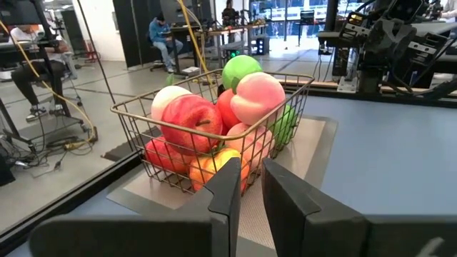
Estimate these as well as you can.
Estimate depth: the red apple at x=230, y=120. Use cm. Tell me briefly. Somewhere near 36.4 centimetres.
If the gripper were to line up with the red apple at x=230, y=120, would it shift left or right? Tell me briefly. left
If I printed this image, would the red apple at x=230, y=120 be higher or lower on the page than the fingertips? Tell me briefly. In the image, the red apple at x=230, y=120 appears higher than the fingertips.
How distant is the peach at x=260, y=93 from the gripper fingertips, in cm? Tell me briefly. Approximately 21.6 centimetres.
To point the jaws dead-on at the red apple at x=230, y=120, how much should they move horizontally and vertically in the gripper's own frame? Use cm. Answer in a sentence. It's 1.0 centimetres left and 5.3 centimetres down in the gripper's frame.
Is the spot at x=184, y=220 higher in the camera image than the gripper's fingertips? No.
